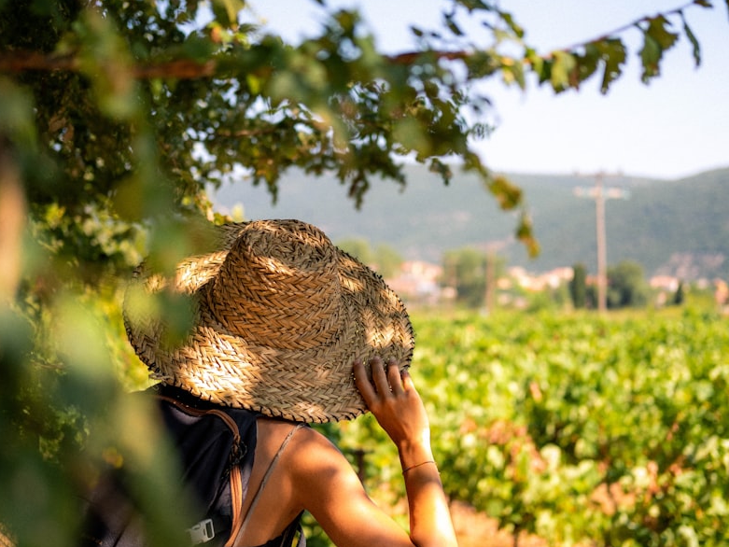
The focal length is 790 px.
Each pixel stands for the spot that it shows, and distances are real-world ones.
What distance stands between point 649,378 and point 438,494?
6241 mm

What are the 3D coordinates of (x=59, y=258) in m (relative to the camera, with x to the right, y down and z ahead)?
(-0.23, -0.01, 0.61)

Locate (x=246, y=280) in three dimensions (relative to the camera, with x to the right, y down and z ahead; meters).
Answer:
(-0.28, 0.02, 1.91)

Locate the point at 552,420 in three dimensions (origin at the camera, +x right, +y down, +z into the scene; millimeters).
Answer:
(1576, 1235, 6568)

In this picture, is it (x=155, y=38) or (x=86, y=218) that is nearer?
(x=155, y=38)

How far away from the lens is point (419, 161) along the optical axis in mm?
1547

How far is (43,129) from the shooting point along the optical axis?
190cm

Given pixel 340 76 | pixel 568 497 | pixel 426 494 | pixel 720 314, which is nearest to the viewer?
pixel 340 76

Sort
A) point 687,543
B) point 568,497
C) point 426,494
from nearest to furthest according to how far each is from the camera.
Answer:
1. point 426,494
2. point 687,543
3. point 568,497

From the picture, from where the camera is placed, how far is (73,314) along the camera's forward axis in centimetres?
51

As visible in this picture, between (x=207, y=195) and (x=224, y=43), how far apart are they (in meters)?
1.10

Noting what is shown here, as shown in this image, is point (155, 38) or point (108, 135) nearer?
point (108, 135)

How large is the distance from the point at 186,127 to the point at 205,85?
200 millimetres

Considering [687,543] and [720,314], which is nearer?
[687,543]

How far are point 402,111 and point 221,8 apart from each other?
56cm

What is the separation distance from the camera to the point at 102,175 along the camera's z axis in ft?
8.16

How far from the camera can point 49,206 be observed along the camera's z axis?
266 centimetres

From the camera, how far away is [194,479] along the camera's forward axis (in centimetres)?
169

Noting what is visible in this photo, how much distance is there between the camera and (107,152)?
175cm

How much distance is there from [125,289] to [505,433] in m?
5.92

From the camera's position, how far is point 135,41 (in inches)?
82.8

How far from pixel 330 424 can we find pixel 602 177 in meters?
49.3

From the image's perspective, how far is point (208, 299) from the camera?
6.70 feet
